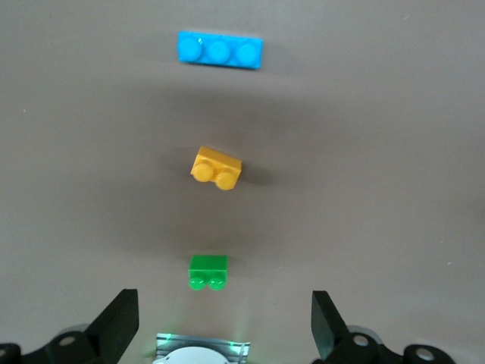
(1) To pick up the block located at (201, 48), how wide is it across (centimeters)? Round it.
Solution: 3 centimeters
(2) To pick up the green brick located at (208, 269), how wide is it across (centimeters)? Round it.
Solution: 6 centimeters
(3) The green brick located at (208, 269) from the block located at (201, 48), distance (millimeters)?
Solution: 331 millimeters
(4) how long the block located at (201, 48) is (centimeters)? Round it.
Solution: 9 centimeters
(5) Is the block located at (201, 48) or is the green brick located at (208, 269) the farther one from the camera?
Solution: The green brick
